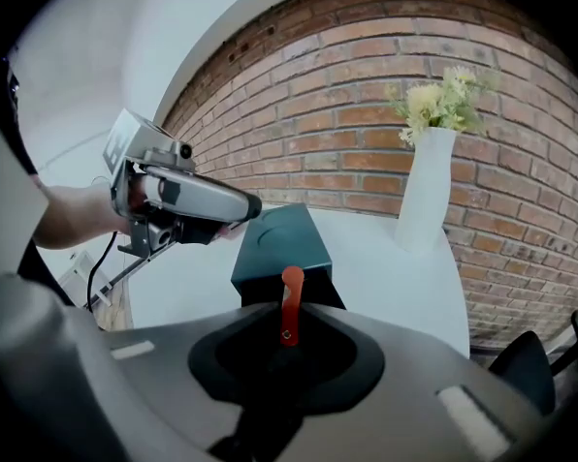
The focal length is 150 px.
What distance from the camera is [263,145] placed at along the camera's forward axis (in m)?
0.497

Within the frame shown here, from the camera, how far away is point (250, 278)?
7.83 inches

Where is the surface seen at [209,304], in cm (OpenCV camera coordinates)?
(-15.5, 14.4, 25.0)

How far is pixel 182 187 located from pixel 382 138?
0.416 meters

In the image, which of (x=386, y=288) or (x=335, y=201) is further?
(x=335, y=201)

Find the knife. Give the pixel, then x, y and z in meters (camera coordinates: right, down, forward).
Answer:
(291, 300), at (0.002, 0.052, 0.103)

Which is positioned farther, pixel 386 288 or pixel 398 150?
pixel 398 150

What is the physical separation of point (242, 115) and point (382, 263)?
0.663 m

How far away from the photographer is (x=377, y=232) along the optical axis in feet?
1.111

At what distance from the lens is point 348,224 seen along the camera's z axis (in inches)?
15.60

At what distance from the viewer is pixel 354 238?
340mm

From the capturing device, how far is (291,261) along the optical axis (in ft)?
0.702

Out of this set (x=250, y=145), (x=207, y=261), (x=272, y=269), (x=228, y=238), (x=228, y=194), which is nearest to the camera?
(x=228, y=194)

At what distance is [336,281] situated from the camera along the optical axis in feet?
0.822

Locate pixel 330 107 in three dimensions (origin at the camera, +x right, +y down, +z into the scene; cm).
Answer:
(10.8, -33.1, 31.2)

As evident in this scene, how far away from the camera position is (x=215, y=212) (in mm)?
117

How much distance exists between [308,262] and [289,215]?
167 millimetres

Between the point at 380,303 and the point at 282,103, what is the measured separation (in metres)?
0.567
